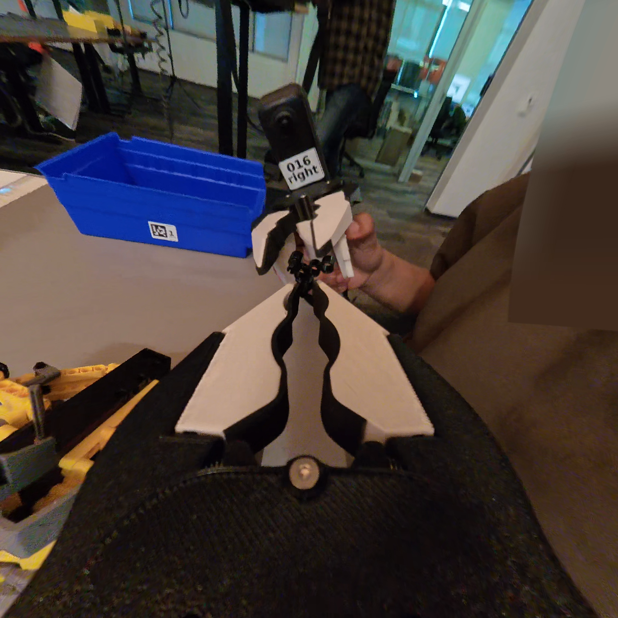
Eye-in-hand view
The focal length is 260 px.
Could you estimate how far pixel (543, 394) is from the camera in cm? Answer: approx. 19.4 centimeters
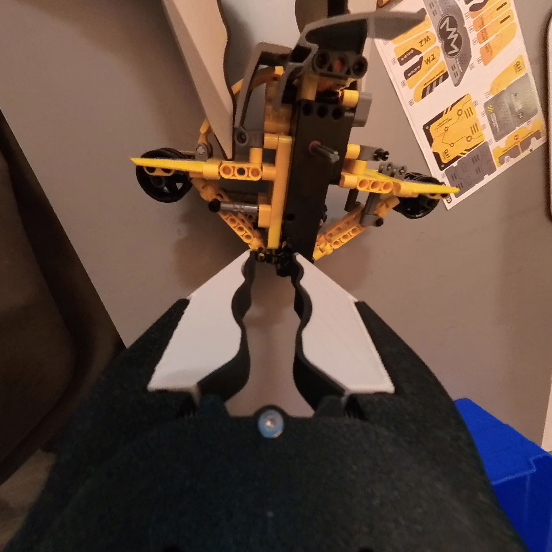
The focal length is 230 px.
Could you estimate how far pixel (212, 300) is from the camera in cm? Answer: approx. 9.4 centimeters
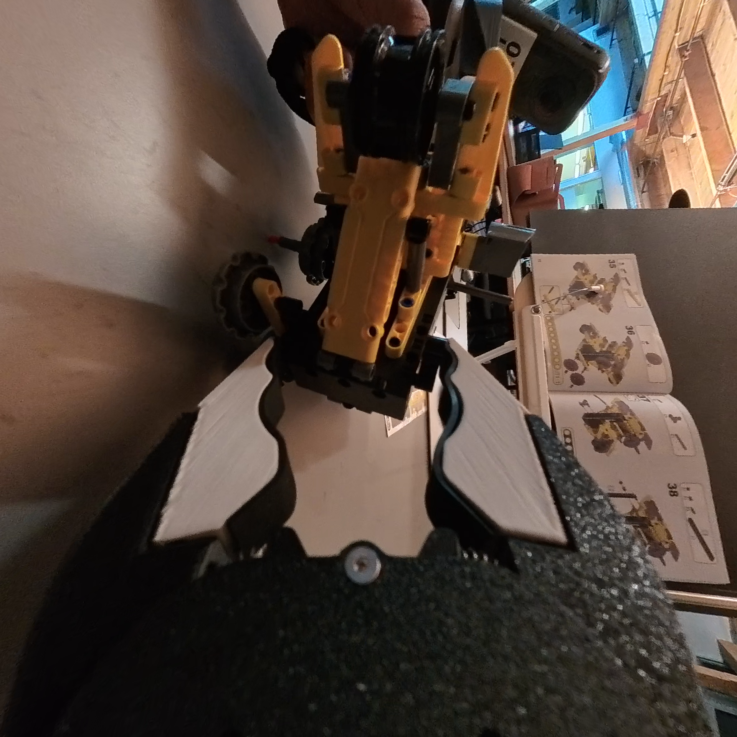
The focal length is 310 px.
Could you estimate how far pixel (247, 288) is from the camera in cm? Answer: approx. 13.2 centimeters
